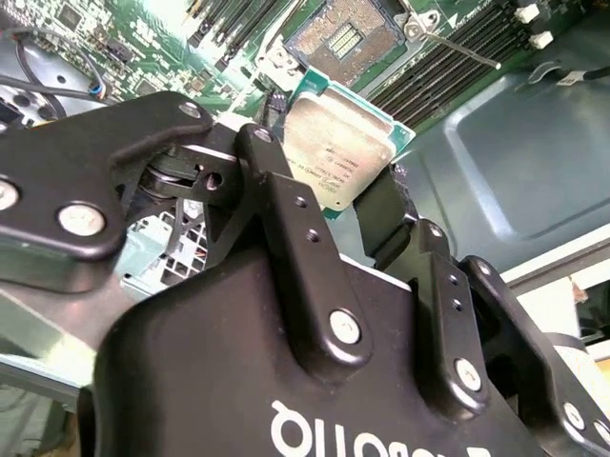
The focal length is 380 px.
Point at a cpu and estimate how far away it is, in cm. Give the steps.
Pixel: (338, 153)
Endpoints: (285, 117), (376, 176)
Span in the image = √((376 − 285)² + (176 − 117)²) = 108 px
Physical span ≈ 4.4 cm
Distance from the camera = focal length × physical span / span in the image = 380 × 4.4 / 108 = 15.5 cm
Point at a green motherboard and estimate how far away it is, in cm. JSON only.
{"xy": [153, 39], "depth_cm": 23.8}
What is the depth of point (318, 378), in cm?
6.5
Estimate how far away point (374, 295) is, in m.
0.091
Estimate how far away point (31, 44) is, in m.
0.242
